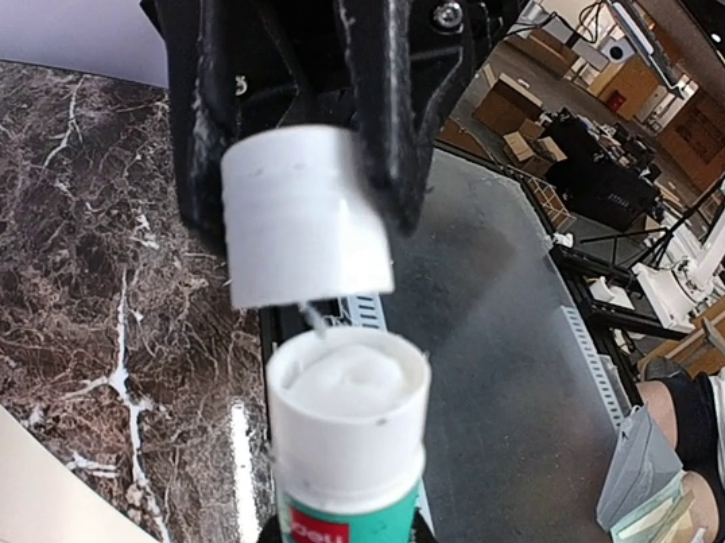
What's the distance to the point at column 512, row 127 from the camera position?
about 11.5 ft

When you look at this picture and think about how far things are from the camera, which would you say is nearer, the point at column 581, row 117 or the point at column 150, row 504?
the point at column 150, row 504

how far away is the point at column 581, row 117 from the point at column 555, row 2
about 4.5 ft

